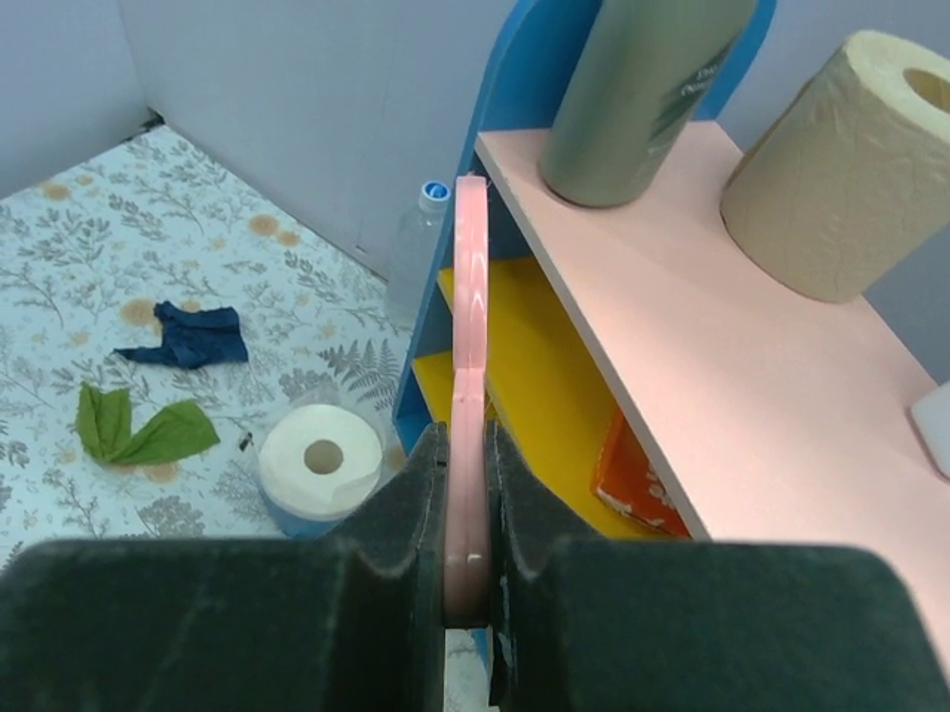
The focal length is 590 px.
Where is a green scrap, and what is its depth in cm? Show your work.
Pixel: (180, 430)
Edge pixels: (77, 420), (219, 441)
Size in pixels = sqrt((219 - 77)**2 + (441 - 420)**2) = 144 px
Physical size ~ 14.0 cm
Distance = focal length * physical size / size in pixels = 590 * 14.0 / 144 = 57.4 cm
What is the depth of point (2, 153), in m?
0.729
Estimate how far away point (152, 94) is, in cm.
84.4
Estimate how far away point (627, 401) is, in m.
0.279
